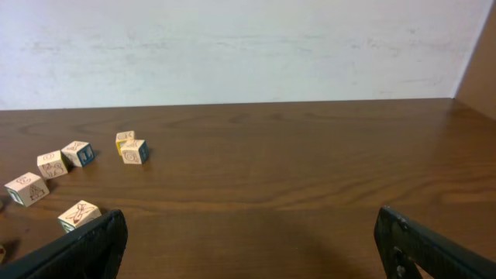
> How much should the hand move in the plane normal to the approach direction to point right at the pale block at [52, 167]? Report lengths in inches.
Go 11.3 inches to the left and 4.7 inches down.
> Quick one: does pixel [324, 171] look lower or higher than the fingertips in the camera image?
In the camera image, pixel [324, 171] appears higher than the fingertips.
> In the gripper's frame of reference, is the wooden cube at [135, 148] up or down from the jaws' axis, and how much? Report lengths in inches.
Move 4.1 inches down.
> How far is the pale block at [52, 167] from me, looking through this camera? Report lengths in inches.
Roughly 14.5 inches.
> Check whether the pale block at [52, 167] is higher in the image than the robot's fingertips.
Yes.
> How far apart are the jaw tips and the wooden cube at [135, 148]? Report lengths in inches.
Close to 13.5 inches.
